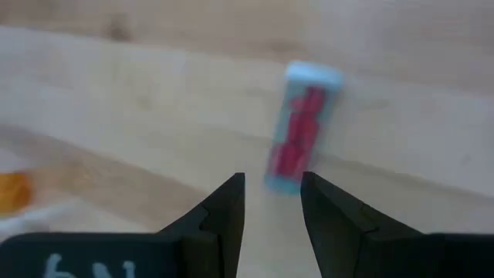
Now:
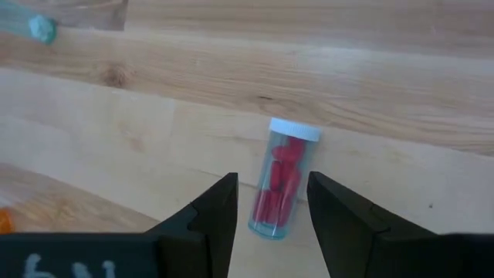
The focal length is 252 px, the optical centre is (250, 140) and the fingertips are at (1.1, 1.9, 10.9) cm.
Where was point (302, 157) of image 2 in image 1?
[323, 108]
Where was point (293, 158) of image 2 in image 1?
[312, 110]
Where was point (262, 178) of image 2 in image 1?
[279, 132]
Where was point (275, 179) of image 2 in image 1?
[292, 133]
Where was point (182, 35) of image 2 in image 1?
out of view
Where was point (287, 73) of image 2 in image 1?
[304, 17]
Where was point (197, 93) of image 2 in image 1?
[208, 43]
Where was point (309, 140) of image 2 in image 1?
[330, 90]
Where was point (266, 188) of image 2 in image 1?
[283, 142]
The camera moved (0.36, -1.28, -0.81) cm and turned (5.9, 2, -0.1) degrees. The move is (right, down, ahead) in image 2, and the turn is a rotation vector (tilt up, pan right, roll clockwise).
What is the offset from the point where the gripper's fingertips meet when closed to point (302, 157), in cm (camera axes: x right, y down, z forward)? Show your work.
In image 1: (323, 108)
Lens distortion: small
Corrected for the turn = (323, 108) rotated by (-5.9, -2, 0.1) degrees = (313, 134)
Disparity in y = 134 − 157 = -23 px
Pixels from centre = 134 − 140 = -6 px
Depth = (focal length × move down − pixels from centre × move ahead) / disparity = (252 × (-1.28) − (-6) × (-0.81)) / (-23) = (-322.56 − 4.86) / (-23) = -327.42 / (-23) = 14.2 cm
Right of the camera = (x − centre x) × depth / focal length = (302 − 250) × 14.2 / 252 = 2.9 cm
Down from the camera = (y − centre y) × depth / focal length = (157 − 140) × 14.2 / 252 = 1.0 cm
From the fingertips = (right, down, depth) − fingertips = (2.9, 1.0, 14.2) − (1.1, 1.9, 10.9) = (1.8, -0.9, 3.3) cm
Between the fingers? no
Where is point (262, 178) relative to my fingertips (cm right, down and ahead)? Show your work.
In image 1: (279, 132)
Lens distortion: small
Corrected for the turn = (279, 132) rotated by (-5.9, -2, 0.1) degrees = (270, 158)
Disparity in y = 158 − 178 = -20 px
Pixels from centre = 158 − 140 = 18 px
Depth = (focal length × move down − pixels from centre × move ahead) / disparity = (252 × (-1.28) − 18 × (-0.81)) / (-20) = (-322.56 − (-14.58)) / (-20) = -307.98 / (-20) = 15.4 cm
Right of the camera = (x − centre x) × depth / focal length = (262 − 250) × 15.4 / 252 = 0.7 cm
Down from the camera = (y − centre y) × depth / focal length = (178 − 140) × 15.4 / 252 = 2.3 cm
From the fingertips = (right, down, depth) − fingertips = (0.7, 2.3, 15.4) − (1.1, 1.9, 10.9) = (-0.4, 0.4, 4.5) cm
Between the fingers? no
